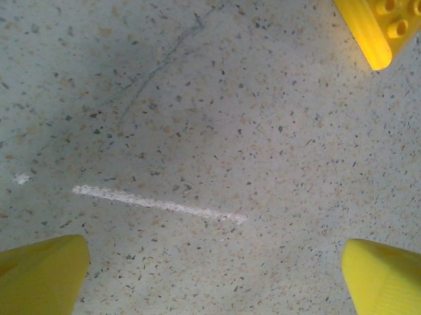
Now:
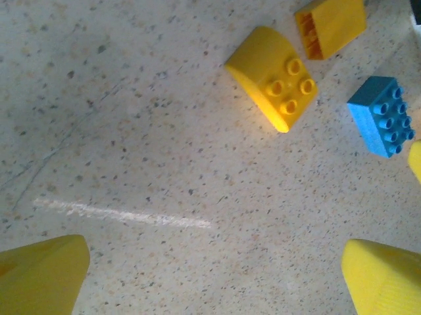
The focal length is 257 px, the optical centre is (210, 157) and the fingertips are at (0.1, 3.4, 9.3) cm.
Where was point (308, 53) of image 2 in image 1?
out of view
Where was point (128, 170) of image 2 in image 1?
[224, 96]
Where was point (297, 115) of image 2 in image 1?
[401, 43]
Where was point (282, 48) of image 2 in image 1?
out of view
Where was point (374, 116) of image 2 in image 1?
out of view
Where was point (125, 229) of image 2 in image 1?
[214, 162]
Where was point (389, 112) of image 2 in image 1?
out of view
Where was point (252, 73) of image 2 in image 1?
out of view
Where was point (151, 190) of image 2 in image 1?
[243, 122]
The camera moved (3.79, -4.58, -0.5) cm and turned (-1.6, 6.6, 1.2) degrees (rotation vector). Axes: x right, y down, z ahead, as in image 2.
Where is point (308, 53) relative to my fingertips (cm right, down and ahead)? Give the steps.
In image 1: out of view, so can't triangulate
Depth by eye ~ 16.8 cm
Right of the camera = (x - centre x) * depth / focal length = (308 - 210) * 16.8 / 257 = 6.4 cm
Down from the camera = (y - centre y) * depth / focal length = (53 - 157) * 16.8 / 257 = -6.8 cm
Offset = (right, down, depth) - fingertips = (6.4, -6.8, 16.8) - (0.1, 3.4, 9.3) = (6.3, -10.2, 7.5) cm
Would the fingertips close on that exact spot? no
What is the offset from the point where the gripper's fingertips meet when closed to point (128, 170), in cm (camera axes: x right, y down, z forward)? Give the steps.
In image 1: (224, 96)
Lens distortion: small
Corrected for the turn = (224, 96) rotated by (1.6, -6.6, -1.2) degrees = (193, 88)
Shift in y = 88 - 170 = -82 px
Pixels from centre = 88 - 157 = -69 px
Depth = (focal length * move down - pixels from centre * move ahead) / shift = (257 * (-4.58) - (-69) * (-0.5)) / (-82) = (-1177.06 - 34.5) / (-82) = -1211.56 / (-82) = 14.8 cm
Right of the camera = (x - centre x) * depth / focal length = (128 - 210) * 14.8 / 257 = -4.7 cm
Down from the camera = (y - centre y) * depth / focal length = (170 - 157) * 14.8 / 257 = 0.7 cm
Offset = (right, down, depth) - fingertips = (-4.7, 0.7, 14.8) - (0.1, 3.4, 9.3) = (-4.8, -2.7, 5.5) cm
Would the fingertips close on that exact spot? no
